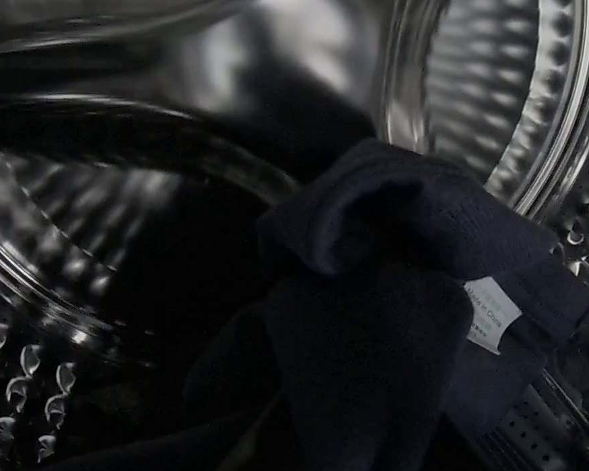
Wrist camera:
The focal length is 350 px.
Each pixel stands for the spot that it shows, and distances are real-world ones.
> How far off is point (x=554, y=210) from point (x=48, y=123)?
0.365 metres.
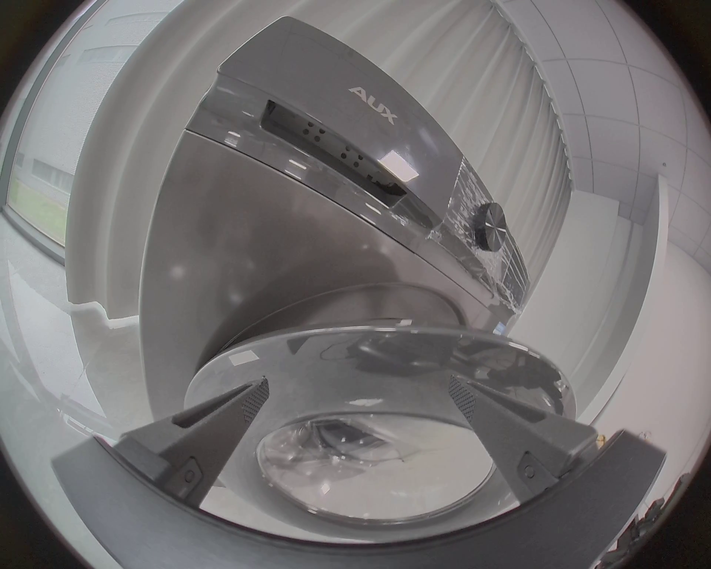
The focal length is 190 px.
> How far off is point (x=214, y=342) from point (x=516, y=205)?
1.624 metres.
